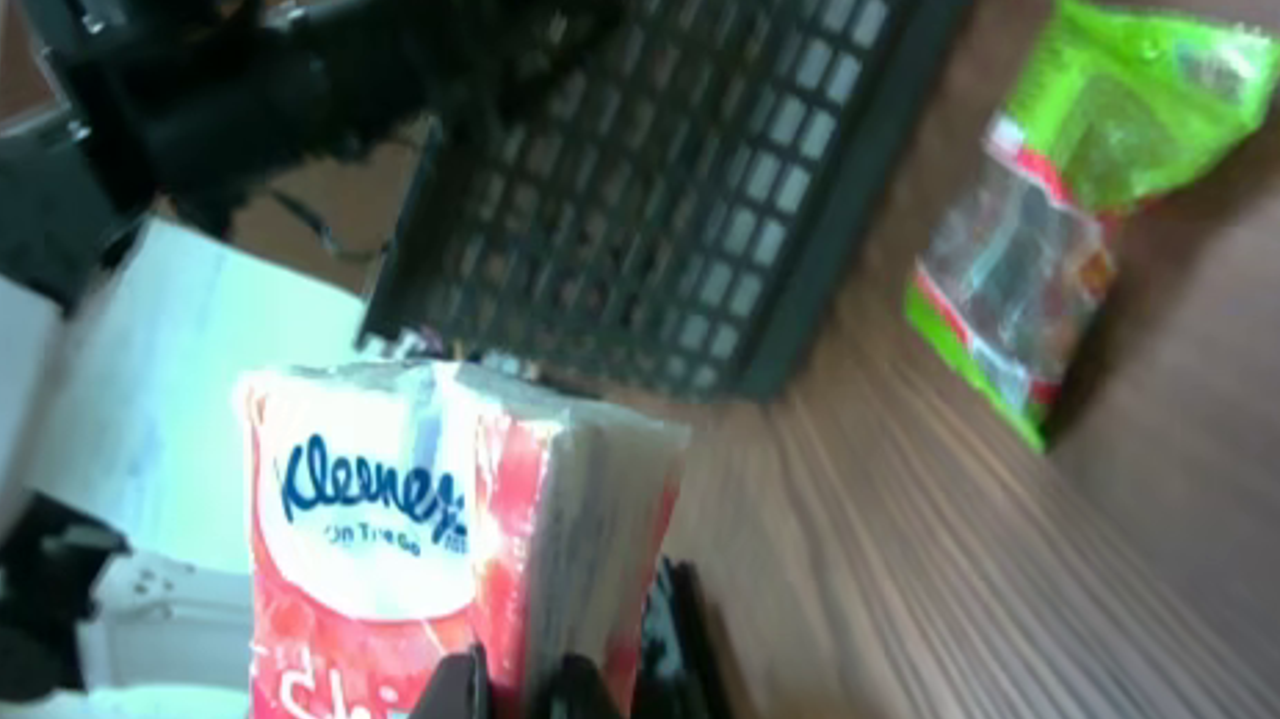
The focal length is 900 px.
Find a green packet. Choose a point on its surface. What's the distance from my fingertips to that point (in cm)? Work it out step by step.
Where the fingertips would meet: at (520, 698), depth ≈ 9.5 cm
Green packet: at (1143, 92), depth ≈ 32.5 cm
Ahead = object depth - fingertip depth = 32.5 - 9.5 = 23.0 cm
Right of the fingertips ≈ 22.8 cm
Down from the fingertips ≈ -13.6 cm
Distance = sqrt(ahead^2 + right^2 + down^2) = sqrt(23.0^2 + 22.8^2 + (-13.6)^2) = 35.1 cm
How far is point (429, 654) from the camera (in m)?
0.119
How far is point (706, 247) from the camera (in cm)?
56.7
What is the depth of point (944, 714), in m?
0.361
